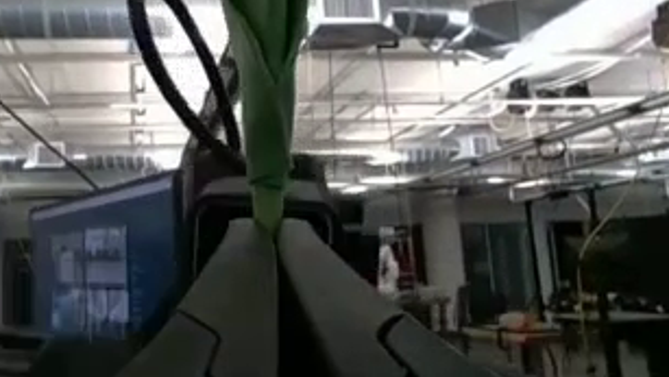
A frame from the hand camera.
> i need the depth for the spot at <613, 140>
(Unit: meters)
The spot at <613, 140> sits about 5.956 meters away.
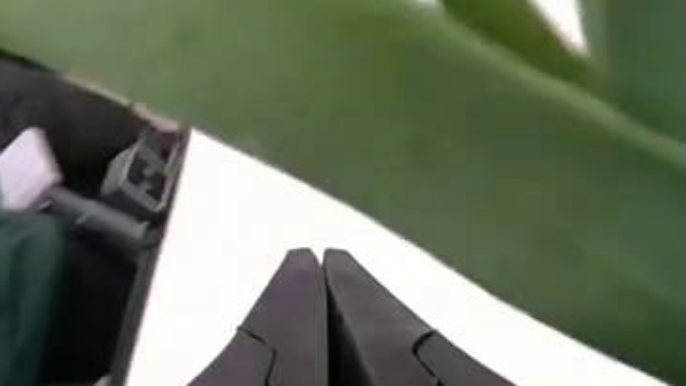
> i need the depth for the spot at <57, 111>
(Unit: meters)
The spot at <57, 111> sits about 1.095 meters away.
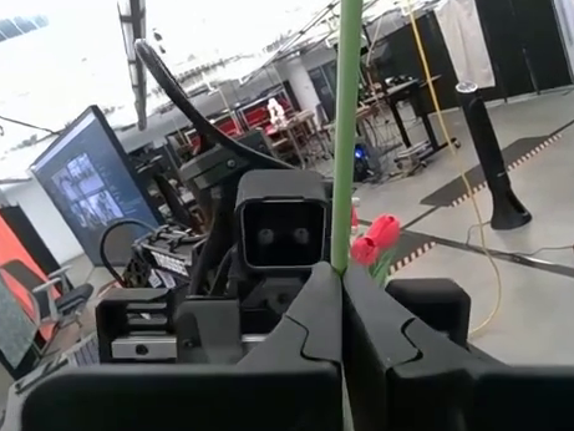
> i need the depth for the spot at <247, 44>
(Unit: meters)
The spot at <247, 44> sits about 5.497 meters away.
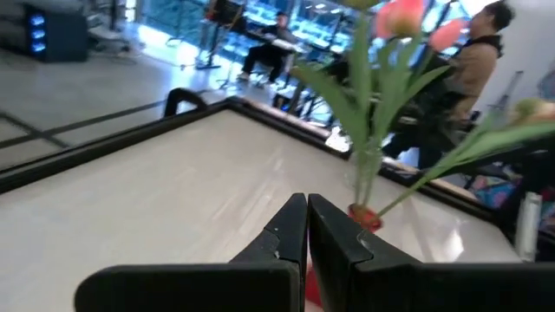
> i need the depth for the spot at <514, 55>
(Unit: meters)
The spot at <514, 55> sits about 3.912 meters away.
